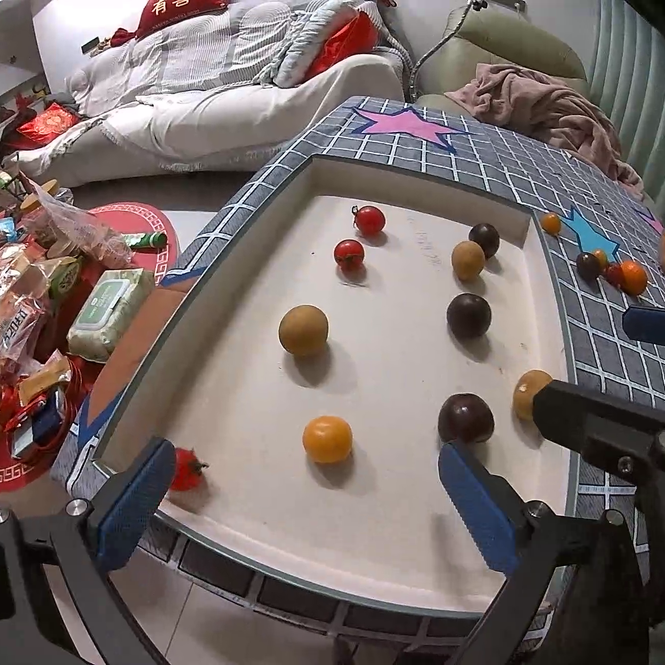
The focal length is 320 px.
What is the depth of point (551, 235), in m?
0.238
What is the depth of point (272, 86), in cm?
87.4
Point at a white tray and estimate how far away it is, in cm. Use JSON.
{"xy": [251, 517], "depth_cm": 12.8}
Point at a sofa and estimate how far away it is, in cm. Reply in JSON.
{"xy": [200, 118], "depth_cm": 91.3}
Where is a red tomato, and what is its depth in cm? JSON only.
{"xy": [186, 469], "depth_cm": 12.4}
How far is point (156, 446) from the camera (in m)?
0.093
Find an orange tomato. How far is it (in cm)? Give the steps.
Pixel: (327, 439)
Opposite edges: (302, 440), (353, 440)
Size in the image = 353 - 302 = 51 px
Actual size ≈ 2.2 cm
Depth = focal length * actual size / size in the image = 320 * 2.2 / 51 = 13.8 cm
